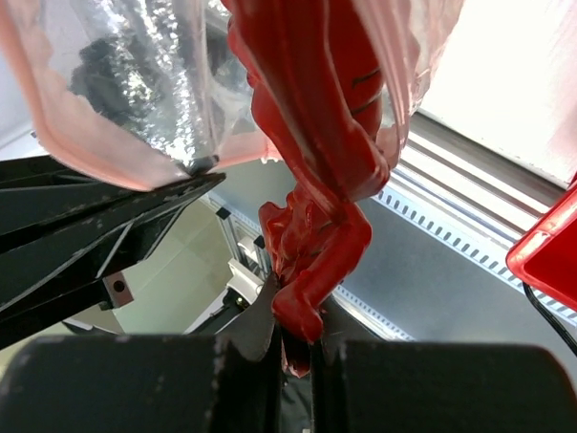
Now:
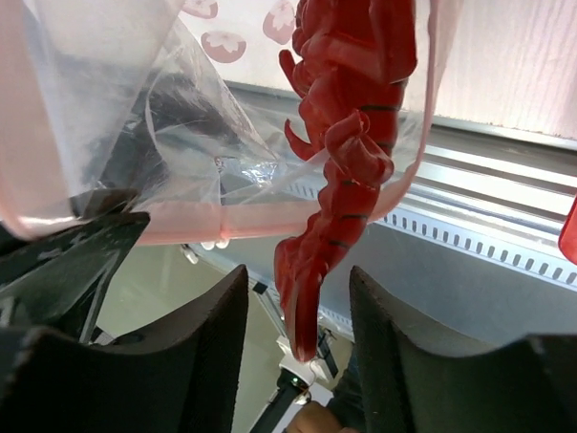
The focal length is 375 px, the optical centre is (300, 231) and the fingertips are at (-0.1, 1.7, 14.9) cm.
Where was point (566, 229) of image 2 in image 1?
[517, 248]
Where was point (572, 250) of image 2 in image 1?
[515, 263]
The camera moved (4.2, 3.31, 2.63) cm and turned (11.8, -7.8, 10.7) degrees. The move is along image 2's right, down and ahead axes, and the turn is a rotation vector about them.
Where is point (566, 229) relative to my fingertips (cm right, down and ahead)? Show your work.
Same point in image 1: (517, 248)
Lens distortion: small
Without the rotation = (517, 248) rotated by (-11.8, 7.8, -10.7) degrees = (604, 281)
Shift in y = 281 - 229 = 52 px
Pixels from centre = 281 - 231 = 50 px
Depth = (focal length × move down - pixels from centre × move ahead) / shift = (375 × 3.31 - 50 × 2.63) / 52 = (1241.25 - 131.5) / 52 = 1109.75 / 52 = 21.3 cm
Right of the camera ≈ 15.4 cm
Down from the camera ≈ -0.1 cm
From the fingertips = (right, down, depth) - fingertips = (15.4, -0.1, 21.3) - (-0.1, 1.7, 14.9) = (15.5, -1.8, 6.4) cm
Between the fingers? no
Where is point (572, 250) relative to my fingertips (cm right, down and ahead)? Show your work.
Same point in image 1: (515, 263)
Lens distortion: small
Without the rotation = (515, 263) rotated by (-11.8, 7.8, -10.7) degrees = (607, 298)
Shift in y = 298 - 250 = 48 px
Pixels from centre = 298 - 231 = 67 px
Depth = (focal length × move down - pixels from centre × move ahead) / shift = (375 × 3.31 - 67 × 2.63) / 48 = (1241.25 - 176.21) / 48 = 1065.04 / 48 = 22.2 cm
Right of the camera ≈ 16.4 cm
Down from the camera ≈ 1.2 cm
From the fingertips = (right, down, depth) - fingertips = (16.4, 1.2, 22.2) - (-0.1, 1.7, 14.9) = (16.5, -0.5, 7.3) cm
Between the fingers? no
